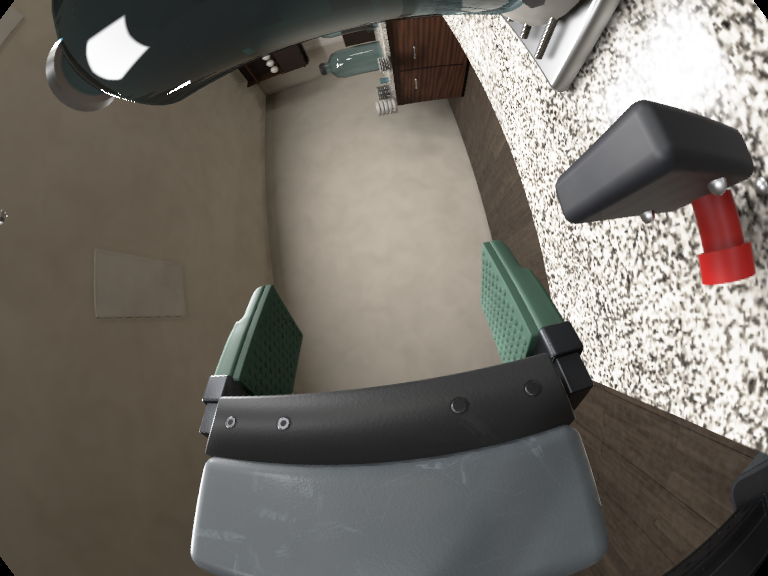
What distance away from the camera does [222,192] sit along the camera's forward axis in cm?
273.2

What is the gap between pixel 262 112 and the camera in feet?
12.71

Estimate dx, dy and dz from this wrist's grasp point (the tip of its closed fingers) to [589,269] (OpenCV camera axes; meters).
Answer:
(0.289, -0.029, 0.191)

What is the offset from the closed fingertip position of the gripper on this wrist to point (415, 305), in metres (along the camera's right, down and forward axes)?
(0.393, 0.215, 3.362)

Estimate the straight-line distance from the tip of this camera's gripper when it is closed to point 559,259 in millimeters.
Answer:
407

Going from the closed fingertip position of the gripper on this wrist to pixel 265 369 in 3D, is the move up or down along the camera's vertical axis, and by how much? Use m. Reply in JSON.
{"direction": "down", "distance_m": 0.030}

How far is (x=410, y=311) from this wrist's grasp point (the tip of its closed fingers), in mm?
3394

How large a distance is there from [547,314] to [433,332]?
345.9 centimetres

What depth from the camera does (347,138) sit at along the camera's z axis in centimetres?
374.9

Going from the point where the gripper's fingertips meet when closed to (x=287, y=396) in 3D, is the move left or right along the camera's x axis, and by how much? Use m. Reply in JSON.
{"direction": "left", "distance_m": 0.025}

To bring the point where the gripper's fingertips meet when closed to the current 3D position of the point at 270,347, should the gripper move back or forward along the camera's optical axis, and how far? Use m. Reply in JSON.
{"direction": "back", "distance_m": 0.021}

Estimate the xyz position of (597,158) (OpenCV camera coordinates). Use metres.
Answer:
(0.093, -0.056, 0.089)

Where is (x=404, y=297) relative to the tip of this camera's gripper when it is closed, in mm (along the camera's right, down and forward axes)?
(257, 115, 3384)

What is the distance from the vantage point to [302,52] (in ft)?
9.56

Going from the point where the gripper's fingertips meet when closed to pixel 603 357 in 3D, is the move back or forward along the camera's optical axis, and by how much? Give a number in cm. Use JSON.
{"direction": "forward", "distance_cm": 17.4}

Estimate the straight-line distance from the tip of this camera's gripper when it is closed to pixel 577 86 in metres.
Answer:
0.36

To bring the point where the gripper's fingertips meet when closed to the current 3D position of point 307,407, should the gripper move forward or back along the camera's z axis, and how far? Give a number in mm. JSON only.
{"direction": "back", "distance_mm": 66}

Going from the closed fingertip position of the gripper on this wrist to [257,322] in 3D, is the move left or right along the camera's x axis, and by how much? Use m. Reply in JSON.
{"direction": "left", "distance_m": 0.050}

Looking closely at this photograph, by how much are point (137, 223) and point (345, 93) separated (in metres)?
3.74

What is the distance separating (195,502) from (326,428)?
2.56m
